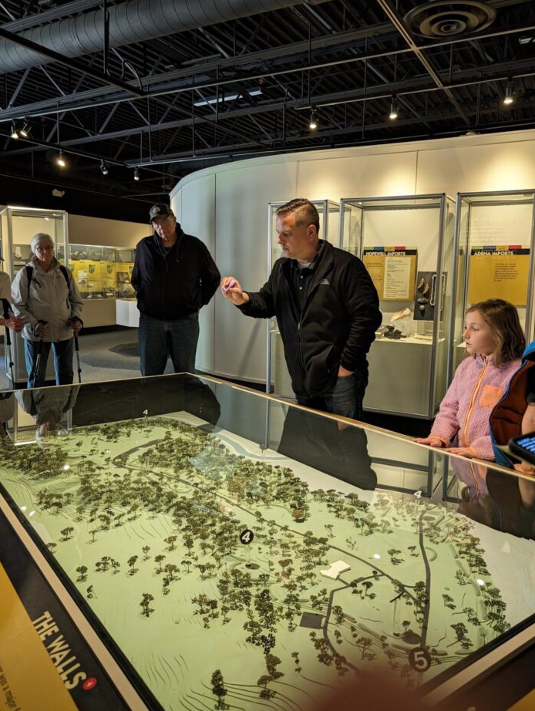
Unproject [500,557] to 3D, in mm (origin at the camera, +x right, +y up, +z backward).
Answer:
(533, -462, -1233)

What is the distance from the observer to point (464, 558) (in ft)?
4.09

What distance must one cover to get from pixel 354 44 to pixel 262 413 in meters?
6.32

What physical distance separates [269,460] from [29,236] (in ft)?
25.7

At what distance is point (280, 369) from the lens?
6.61 m

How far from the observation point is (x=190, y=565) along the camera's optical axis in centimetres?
125

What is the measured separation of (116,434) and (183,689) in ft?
4.66

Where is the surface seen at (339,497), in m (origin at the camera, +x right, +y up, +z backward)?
(0.22, -0.42, -1.60)

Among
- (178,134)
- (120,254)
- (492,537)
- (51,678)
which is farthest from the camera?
(120,254)

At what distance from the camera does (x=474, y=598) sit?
3.63 feet

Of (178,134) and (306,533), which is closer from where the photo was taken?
(306,533)

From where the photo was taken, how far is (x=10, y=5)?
5892 mm

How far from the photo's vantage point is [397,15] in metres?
4.06

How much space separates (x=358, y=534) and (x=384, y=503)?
0.19m

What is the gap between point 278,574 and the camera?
1208 millimetres

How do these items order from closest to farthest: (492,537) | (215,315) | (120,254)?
(492,537), (215,315), (120,254)

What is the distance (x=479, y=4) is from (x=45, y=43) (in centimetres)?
481

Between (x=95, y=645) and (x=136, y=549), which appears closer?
(x=95, y=645)

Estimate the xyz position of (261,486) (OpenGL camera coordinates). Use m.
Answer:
(-0.02, -0.41, -1.68)

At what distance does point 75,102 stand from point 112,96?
886mm

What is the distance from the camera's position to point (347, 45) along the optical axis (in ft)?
22.8

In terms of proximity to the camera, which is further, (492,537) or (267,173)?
(267,173)

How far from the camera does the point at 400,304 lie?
19.4 feet
